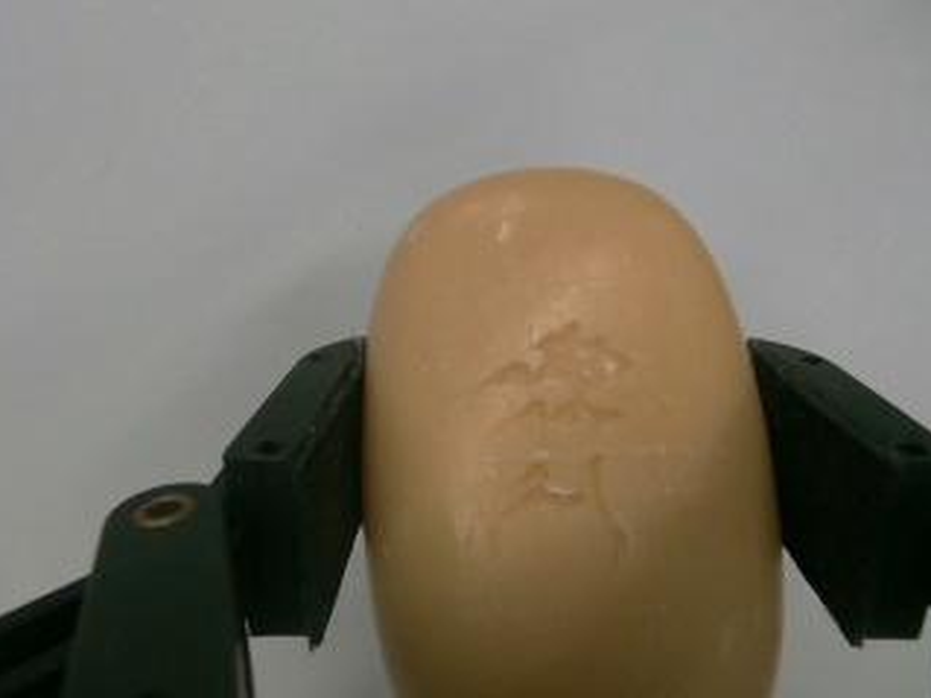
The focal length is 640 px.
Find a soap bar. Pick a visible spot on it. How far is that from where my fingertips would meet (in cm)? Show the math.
Where the fingertips would meet: pixel (544, 390), depth ≈ 11.4 cm
Soap bar: pixel (573, 550), depth ≈ 7.2 cm
Forward = object depth − fingertip depth = 7.2 − 11.4 = -4.2 cm
Right of the fingertips ≈ 0.0 cm
Down from the fingertips ≈ 1.5 cm
Total distance = √(forward² + right² + down²) = √((-4.2)² + 0.0² + 1.5²) = 4.5 cm
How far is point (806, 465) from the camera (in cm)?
7.9
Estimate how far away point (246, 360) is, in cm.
16.5
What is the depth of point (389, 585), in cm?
7.7
